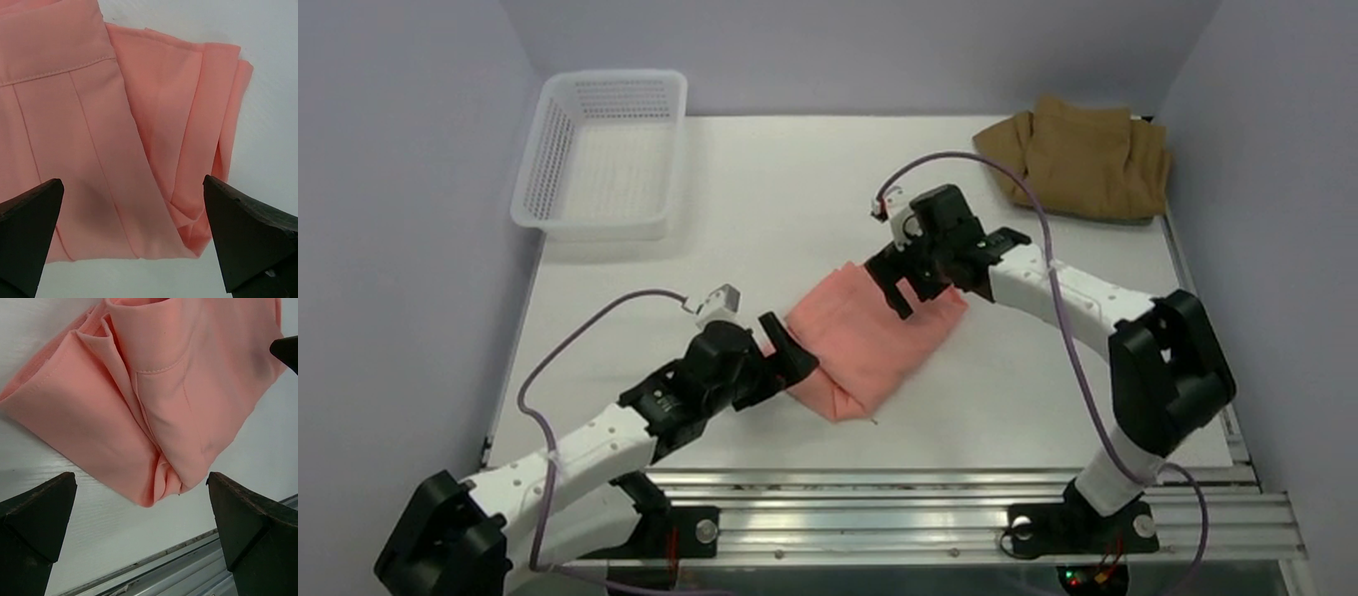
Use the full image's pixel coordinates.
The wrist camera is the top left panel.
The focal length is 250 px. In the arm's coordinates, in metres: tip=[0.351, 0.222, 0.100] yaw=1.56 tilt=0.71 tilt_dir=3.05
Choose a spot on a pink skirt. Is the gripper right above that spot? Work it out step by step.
Pink skirt: pixel (34, 124)
Going straight down, the gripper lands at: (130, 165)
Error right in the image: about -0.072 m
Error up in the image: about 0.034 m
Image right, in the arm's axes = (cos(yaw), sin(yaw)) = (cos(1.56), sin(1.56)) = (0.011, 1.000)
Image up, in the arm's axes = (-sin(yaw), cos(yaw)) = (-1.000, 0.011)
Move = error right * image right + error up * image up = -0.072 * (0.011, 1.000) + 0.034 * (-1.000, 0.011) = (-0.035, -0.072) m
Goal = tip + move = (0.351, 0.222) + (-0.035, -0.072) = (0.316, 0.150) m
Length of the move = sqrt((-0.035)^2 + (-0.072)^2) = 0.080 m
Lined up (within 0.02 m)? 0.080 >= 0.02, so no
